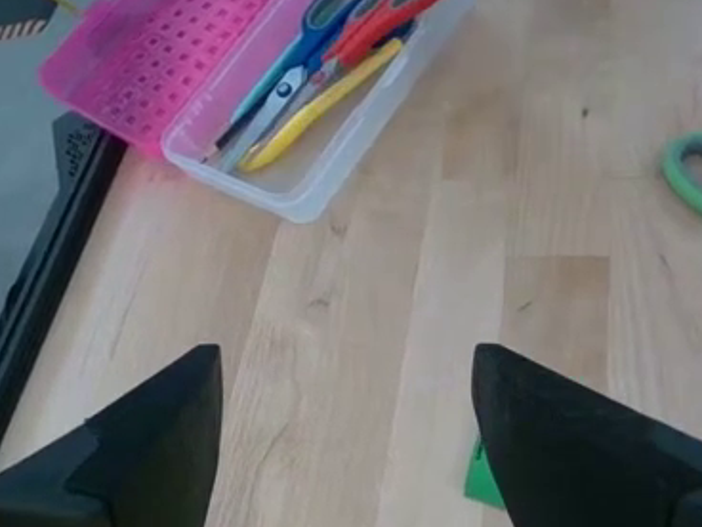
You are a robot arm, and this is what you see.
In the wrist camera view, aligning the jaws with the green eraser takes a move of 7cm right and 13cm down.
The remaining forward travel before the fingers are even with the green eraser is 12cm.
